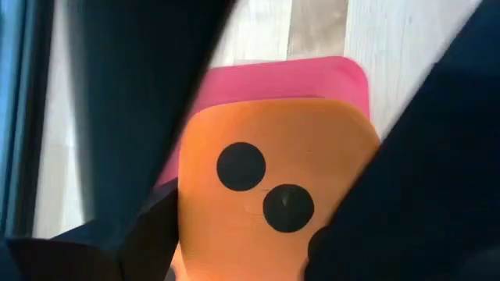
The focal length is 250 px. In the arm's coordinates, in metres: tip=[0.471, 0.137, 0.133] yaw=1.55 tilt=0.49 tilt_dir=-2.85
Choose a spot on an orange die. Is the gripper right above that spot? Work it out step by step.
Orange die: pixel (276, 153)
Where the gripper would land: (275, 186)
Offset right in the image ≈ 0.002 m
Offset up in the image ≈ 0.013 m
Image right, in the arm's axes = (cos(yaw), sin(yaw)) = (cos(1.55), sin(1.55)) = (0.021, 1.000)
Image up, in the arm's axes = (-sin(yaw), cos(yaw)) = (-1.000, 0.021)
Move = offset right * image right + offset up * image up = 0.002 * (0.021, 1.000) + 0.013 * (-1.000, 0.021) = (-0.013, 0.002) m
Target = tip + move = (0.471, 0.137) + (-0.013, 0.002) = (0.458, 0.139) m
Length of the move = sqrt((-0.013)^2 + 0.002^2) = 0.013 m
Lined up (within 0.02 m)? 0.013 < 0.02, so yes
